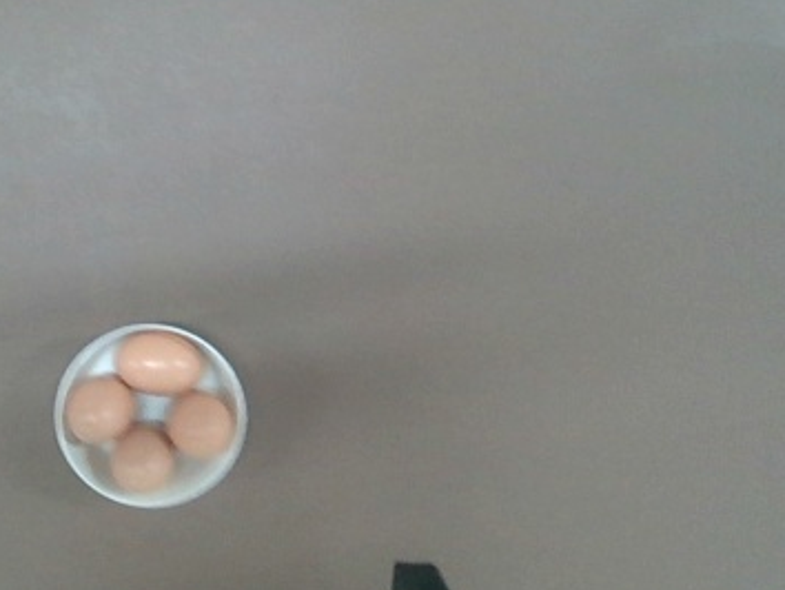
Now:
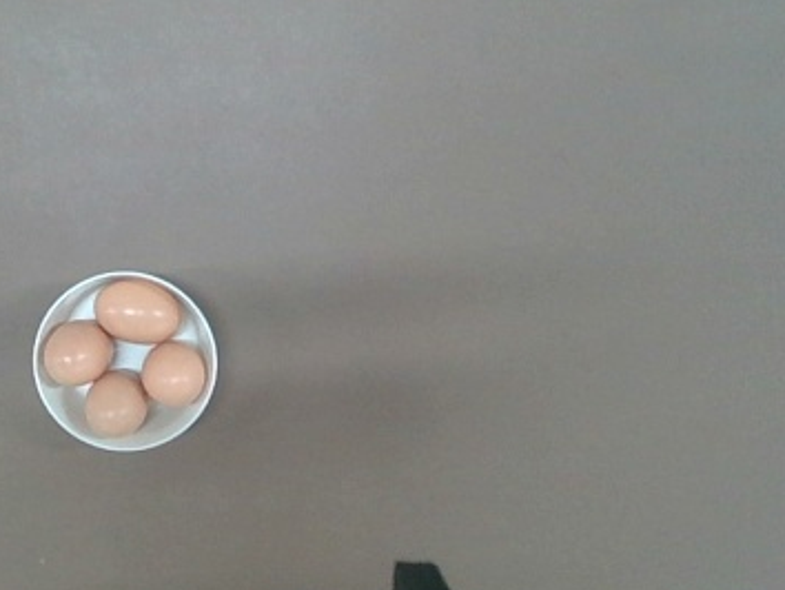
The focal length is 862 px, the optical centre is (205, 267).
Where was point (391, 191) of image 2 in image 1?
[402, 226]
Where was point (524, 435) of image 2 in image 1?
[543, 458]
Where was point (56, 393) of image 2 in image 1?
[80, 451]
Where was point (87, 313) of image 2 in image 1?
[107, 367]
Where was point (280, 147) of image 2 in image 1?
[290, 187]
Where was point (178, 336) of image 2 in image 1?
[200, 383]
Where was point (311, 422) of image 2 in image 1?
[334, 460]
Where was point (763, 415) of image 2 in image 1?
[770, 423]
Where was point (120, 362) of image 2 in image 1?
[144, 413]
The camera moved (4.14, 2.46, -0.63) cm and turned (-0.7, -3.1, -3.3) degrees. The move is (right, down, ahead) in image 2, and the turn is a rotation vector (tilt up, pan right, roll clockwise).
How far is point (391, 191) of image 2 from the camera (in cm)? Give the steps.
Match in image 1: (402, 226)
Lens distortion: small
Corrected for the turn = (402, 226) rotated by (0.7, 3.1, 3.3) degrees = (454, 228)
Shift in x = 454 - 391 = 63 px
Pixels from centre = 454 - 205 = 249 px
Depth = (focal length * move right - pixels from centre * move ahead) / shift = (862 * 4.14 - 249 * (-0.63)) / 63 = (3568.68 - (-156.87)) / 63 = 3725.55 / 63 = 59.1 cm
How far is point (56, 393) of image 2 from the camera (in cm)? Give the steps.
Match in image 1: (80, 451)
Lens distortion: small
Corrected for the turn = (80, 451) rotated by (0.7, 3.1, 3.3) degrees = (118, 433)
Shift in x = 118 - 56 = 62 px
Pixels from centre = 118 - 205 = -87 px
Depth = (focal length * move right - pixels from centre * move ahead) / shift = (862 * 4.14 - (-87) * (-0.63)) / 62 = (3568.68 - 54.81) / 62 = 3513.87 / 62 = 56.7 cm
